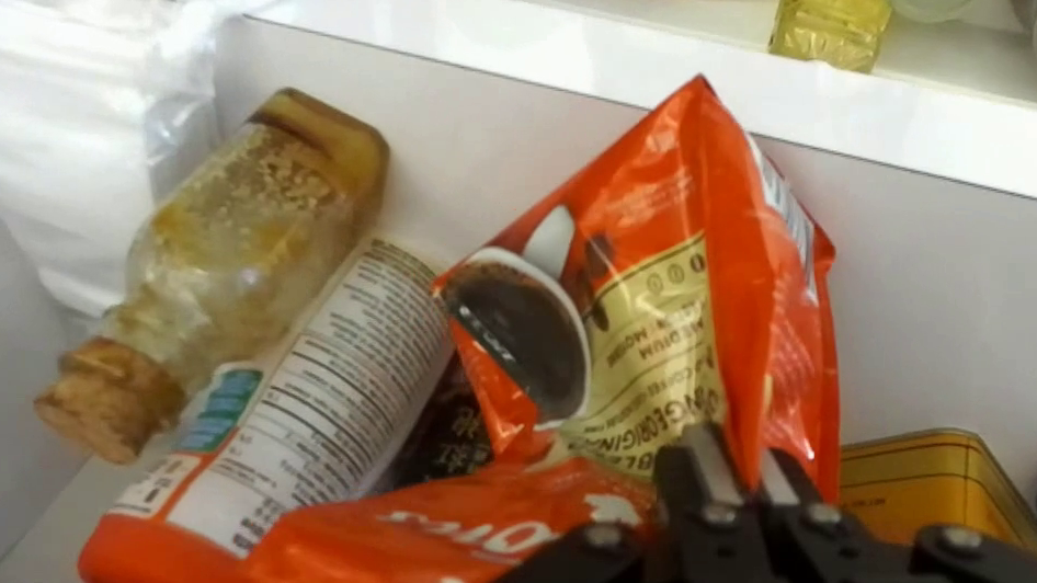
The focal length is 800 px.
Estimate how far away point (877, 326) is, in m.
0.24
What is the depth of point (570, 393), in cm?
18.2
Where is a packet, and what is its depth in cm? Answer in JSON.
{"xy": [644, 327], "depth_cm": 17.1}
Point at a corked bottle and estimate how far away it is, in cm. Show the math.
Position in the image: (244, 242)
Endpoints: (76, 439), (353, 118)
Apparent size = sqrt((353 - 76)^2 + (439 - 118)^2) = 424 px
Real size ≈ 11.7 cm
Depth = focal length * real size / apparent size = 800 * 11.7 / 424 = 22.1 cm
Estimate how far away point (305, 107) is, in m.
0.24
